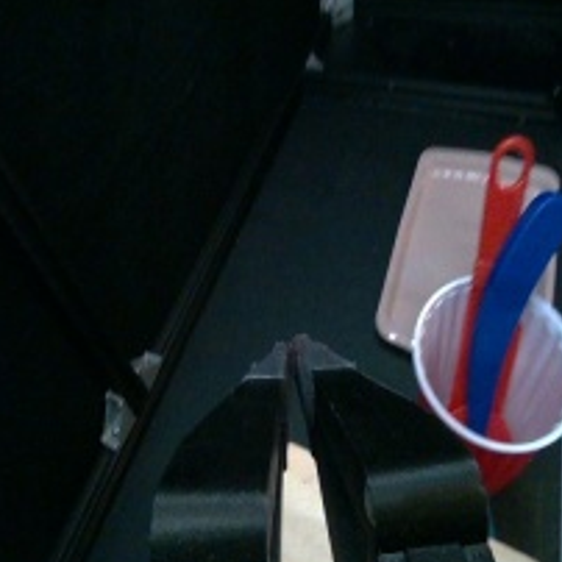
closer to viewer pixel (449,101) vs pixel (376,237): pixel (376,237)
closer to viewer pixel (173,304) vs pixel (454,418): pixel (454,418)
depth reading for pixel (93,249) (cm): 37.4
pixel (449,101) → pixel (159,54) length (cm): 41.4
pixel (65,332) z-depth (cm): 36.1
